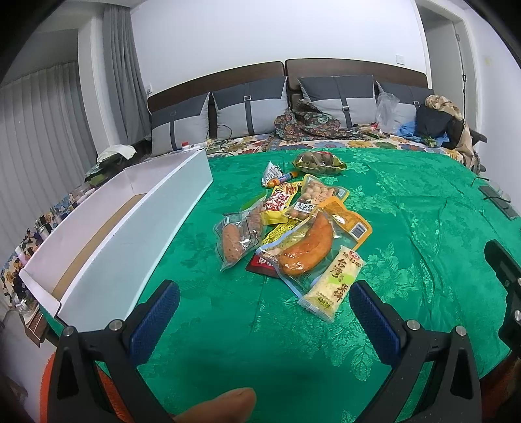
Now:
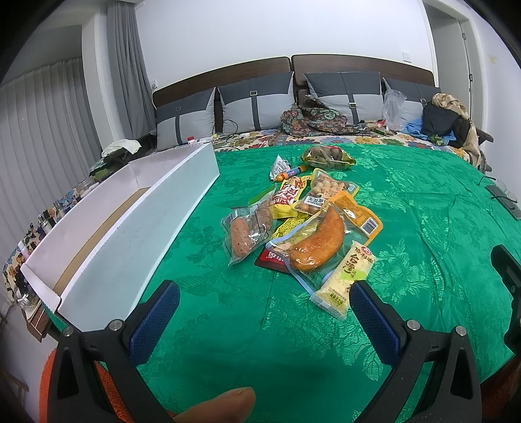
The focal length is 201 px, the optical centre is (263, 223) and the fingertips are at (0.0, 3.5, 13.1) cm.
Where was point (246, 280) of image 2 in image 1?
[237, 284]
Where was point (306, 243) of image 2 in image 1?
[295, 248]
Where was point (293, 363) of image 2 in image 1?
[282, 364]
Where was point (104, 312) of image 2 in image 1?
[102, 315]
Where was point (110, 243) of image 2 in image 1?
[107, 249]
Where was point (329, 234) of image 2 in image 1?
[317, 240]
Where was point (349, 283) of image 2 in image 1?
[336, 287]
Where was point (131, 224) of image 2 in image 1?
[127, 230]
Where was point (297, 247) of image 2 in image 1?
[286, 252]
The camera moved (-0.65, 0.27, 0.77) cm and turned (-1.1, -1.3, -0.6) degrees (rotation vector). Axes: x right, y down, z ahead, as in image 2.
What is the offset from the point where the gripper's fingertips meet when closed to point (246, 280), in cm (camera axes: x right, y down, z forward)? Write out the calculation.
Same point in image 1: (237, 284)
Lens distortion: small
Without the rotation = (237, 284) rotated by (1.1, 1.3, 0.6) degrees = (241, 279)
Parallax in x = 241 − 246 = -5 px, too small to triangulate
Depth ≈ 21.5 cm
Right of the camera = (x − centre x) × depth / focal length = (246 − 263) × 21.5 / 201 = -1.8 cm
Down from the camera = (y − centre y) × depth / focal length = (280 − 223) × 21.5 / 201 = 6.1 cm
Offset = (right, down, depth) − fingertips = (-1.8, 6.1, 21.5) − (0.0, 3.5, 13.1) = (-1.8, 2.6, 8.4) cm
Between the fingers? no
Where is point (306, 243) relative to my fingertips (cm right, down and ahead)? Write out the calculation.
Same point in image 1: (295, 248)
Lens distortion: small
Without the rotation = (295, 248) rotated by (1.1, 1.3, 0.6) degrees = (299, 245)
Parallax in x = 299 − 306 = -7 px, too small to triangulate
Depth ≈ 21.0 cm
Right of the camera = (x − centre x) × depth / focal length = (306 − 263) × 21.0 / 201 = 4.5 cm
Down from the camera = (y − centre y) × depth / focal length = (243 − 223) × 21.0 / 201 = 2.1 cm
Offset = (right, down, depth) − fingertips = (4.5, 2.1, 21.0) − (0.0, 3.5, 13.1) = (4.5, -1.4, 7.9) cm
Between the fingers? no
